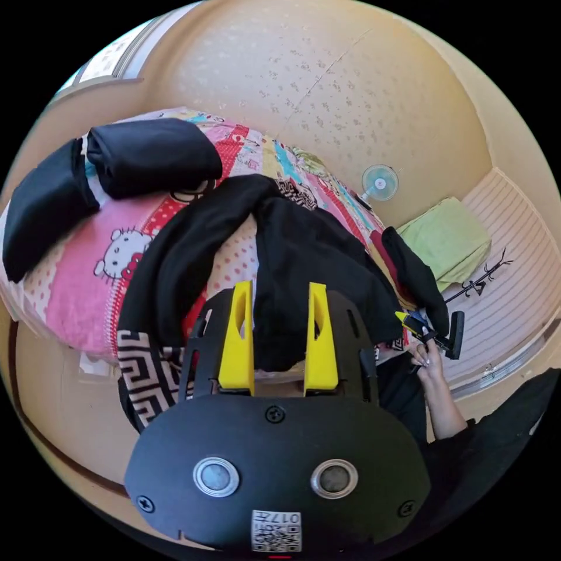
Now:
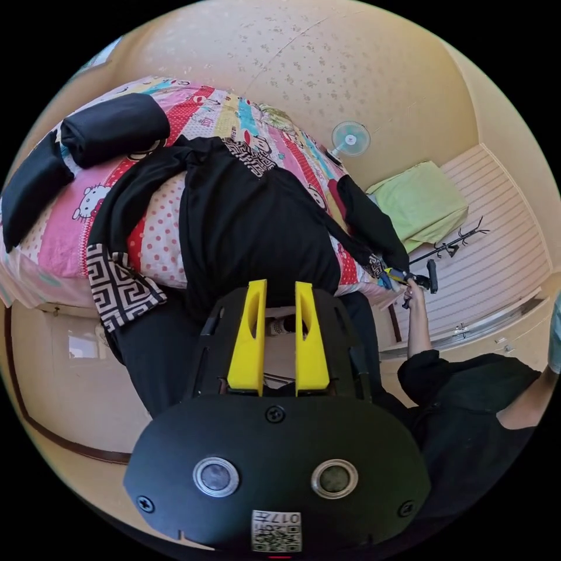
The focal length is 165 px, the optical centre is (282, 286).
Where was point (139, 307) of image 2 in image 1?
hidden
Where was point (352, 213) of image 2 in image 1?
[405, 272]
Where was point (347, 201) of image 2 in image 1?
[397, 258]
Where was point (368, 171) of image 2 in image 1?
[397, 215]
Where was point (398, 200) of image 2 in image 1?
[425, 241]
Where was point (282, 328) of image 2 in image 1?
hidden
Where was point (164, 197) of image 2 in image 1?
[227, 262]
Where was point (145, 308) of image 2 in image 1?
hidden
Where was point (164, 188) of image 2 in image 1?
[225, 248]
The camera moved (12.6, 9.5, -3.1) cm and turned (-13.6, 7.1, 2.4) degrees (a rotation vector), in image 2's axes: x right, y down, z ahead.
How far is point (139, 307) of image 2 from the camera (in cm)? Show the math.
Same point in image 1: hidden, so can't triangulate
Estimated depth ≈ 21.5 cm
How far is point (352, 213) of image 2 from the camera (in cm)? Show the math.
Same point in image 1: (405, 272)
Lens distortion: too large to triangulate
Estimated depth ≈ 62.1 cm
